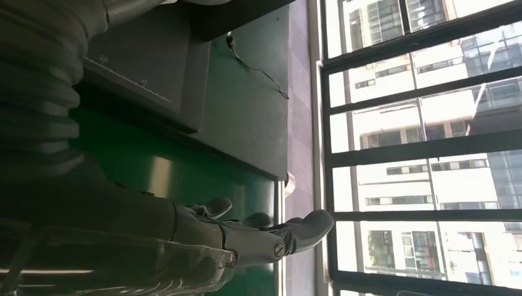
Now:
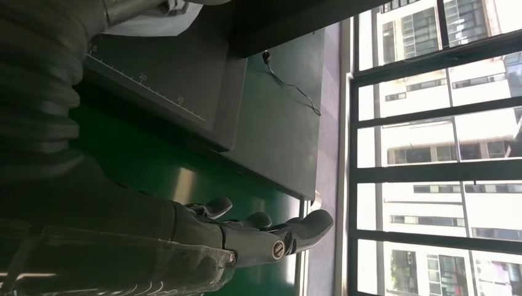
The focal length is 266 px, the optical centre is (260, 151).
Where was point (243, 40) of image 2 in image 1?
[204, 23]
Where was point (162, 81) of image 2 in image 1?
[124, 63]
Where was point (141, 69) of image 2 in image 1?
[101, 51]
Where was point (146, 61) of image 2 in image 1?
[105, 43]
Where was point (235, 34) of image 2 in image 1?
[196, 18]
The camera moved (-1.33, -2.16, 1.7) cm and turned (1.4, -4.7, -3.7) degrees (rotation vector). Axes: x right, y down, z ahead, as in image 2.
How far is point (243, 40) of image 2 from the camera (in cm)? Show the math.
Same point in image 1: (204, 23)
Lens distortion: small
Corrected for the turn = (204, 23) rotated by (-1.4, 4.7, 3.7) degrees = (235, 30)
Disparity in y = 30 - 40 = -10 px
Pixels from centre = 30 - 151 = -121 px
Depth = (focal length * move down - pixels from centre * move ahead) / disparity = (266 * (-2.16) - (-121) * 1.7) / (-10) = (-574.56 - (-205.7)) / (-10) = -368.86 / (-10) = 36.9 cm
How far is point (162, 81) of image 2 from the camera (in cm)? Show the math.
Same point in image 1: (124, 63)
Lens distortion: small
Corrected for the turn = (124, 63) rotated by (-1.4, 4.7, 3.7) degrees = (157, 66)
Disparity in y = 66 - 81 = -15 px
Pixels from centre = 66 - 151 = -85 px
Depth = (focal length * move down - pixels from centre * move ahead) / disparity = (266 * (-2.16) - (-85) * 1.7) / (-15) = (-574.56 - (-144.5)) / (-15) = -430.06 / (-15) = 28.7 cm
